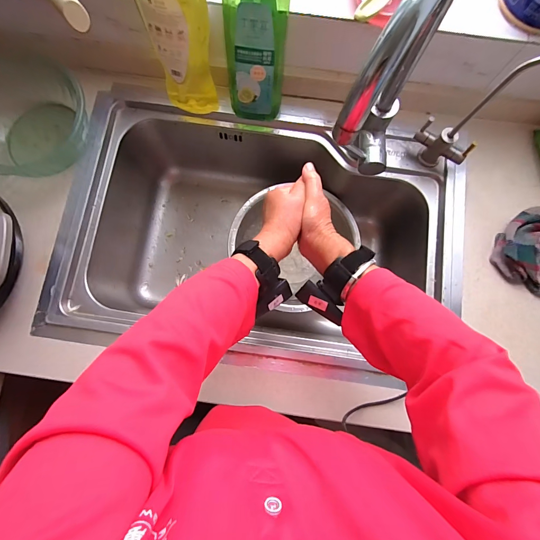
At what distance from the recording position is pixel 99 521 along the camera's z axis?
152mm

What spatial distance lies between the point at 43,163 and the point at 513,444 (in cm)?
71.7

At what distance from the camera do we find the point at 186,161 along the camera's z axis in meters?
0.719

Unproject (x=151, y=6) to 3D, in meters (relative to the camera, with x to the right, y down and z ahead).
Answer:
(-0.161, -0.357, 0.401)

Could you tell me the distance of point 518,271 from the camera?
0.498m

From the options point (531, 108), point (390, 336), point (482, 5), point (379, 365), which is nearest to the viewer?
point (390, 336)

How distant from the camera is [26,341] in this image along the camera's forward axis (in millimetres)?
528

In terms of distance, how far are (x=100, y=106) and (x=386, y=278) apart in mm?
615

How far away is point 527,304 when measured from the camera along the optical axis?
1.676 feet

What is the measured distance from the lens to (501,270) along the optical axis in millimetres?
516

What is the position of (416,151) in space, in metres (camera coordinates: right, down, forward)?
(0.274, -0.221, 0.557)

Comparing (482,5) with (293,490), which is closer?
(293,490)

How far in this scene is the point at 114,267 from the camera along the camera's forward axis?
2.077 feet

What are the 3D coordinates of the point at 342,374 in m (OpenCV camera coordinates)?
(0.119, 0.172, 0.493)

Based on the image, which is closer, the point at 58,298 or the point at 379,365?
the point at 379,365

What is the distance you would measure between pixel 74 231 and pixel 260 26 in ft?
1.442

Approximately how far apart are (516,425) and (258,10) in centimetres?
52.0

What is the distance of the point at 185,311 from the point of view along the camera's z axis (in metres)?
0.262

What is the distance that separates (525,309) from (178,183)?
2.501ft

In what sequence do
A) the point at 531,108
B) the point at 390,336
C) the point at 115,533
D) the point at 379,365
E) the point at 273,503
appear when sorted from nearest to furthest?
the point at 115,533
the point at 273,503
the point at 390,336
the point at 379,365
the point at 531,108

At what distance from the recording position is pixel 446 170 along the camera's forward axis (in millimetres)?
554

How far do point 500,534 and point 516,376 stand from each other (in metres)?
0.120

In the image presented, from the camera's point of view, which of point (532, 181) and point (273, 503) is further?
point (532, 181)
